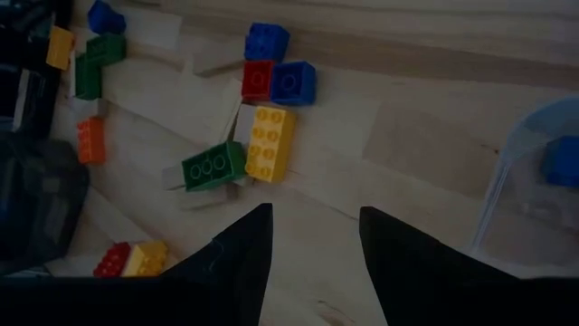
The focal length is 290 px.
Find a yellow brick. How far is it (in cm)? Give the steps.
Pixel: (274, 120)
Edge pixels: (263, 179), (276, 109)
Size in the image = sqrt((276 - 263)^2 + (179 - 109)^2) = 71 px
Physical size ≈ 6.2 cm
Distance = focal length * physical size / size in the image = 290 * 6.2 / 71 = 25.3 cm
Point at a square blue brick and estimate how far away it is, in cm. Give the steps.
Pixel: (294, 75)
Edge pixels: (271, 83), (315, 83)
Size in the image = 315 - 271 = 44 px
Physical size ≈ 3.7 cm
Distance = focal length * physical size / size in the image = 290 * 3.7 / 44 = 24.4 cm
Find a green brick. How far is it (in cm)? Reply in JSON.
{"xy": [213, 167], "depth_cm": 27.4}
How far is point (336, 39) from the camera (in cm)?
24.9
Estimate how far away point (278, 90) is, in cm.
25.2
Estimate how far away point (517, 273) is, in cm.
18.1
